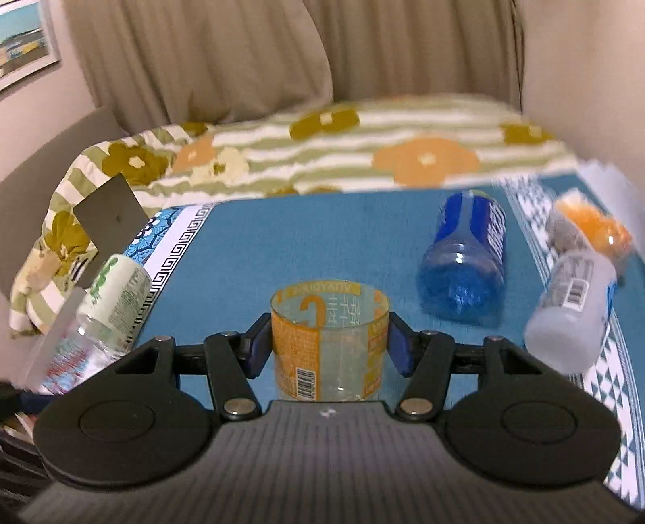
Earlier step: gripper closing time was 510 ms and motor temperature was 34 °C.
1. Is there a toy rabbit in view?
No, there is no toy rabbit in view.
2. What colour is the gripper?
Black and dark grey
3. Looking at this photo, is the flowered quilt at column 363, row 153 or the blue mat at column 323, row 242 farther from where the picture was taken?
the flowered quilt
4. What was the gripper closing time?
The gripper closing time was 510 ms.
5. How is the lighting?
Bright and even
